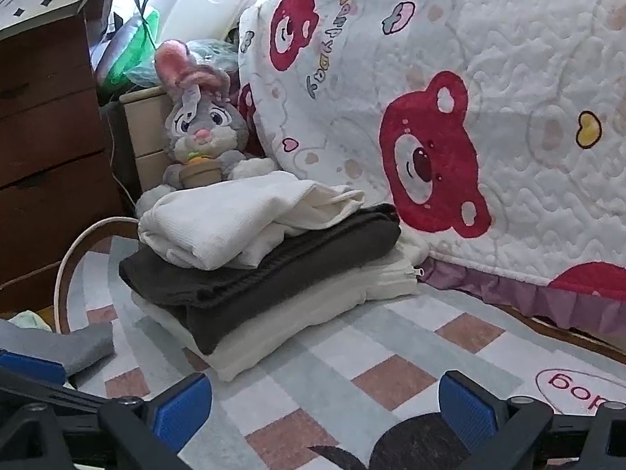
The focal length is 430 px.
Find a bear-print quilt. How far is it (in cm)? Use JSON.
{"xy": [555, 77], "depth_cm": 39.1}
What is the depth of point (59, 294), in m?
0.671
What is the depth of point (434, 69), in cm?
54.4
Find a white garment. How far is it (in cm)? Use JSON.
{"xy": [227, 223], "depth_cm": 44.3}
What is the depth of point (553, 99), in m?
0.405
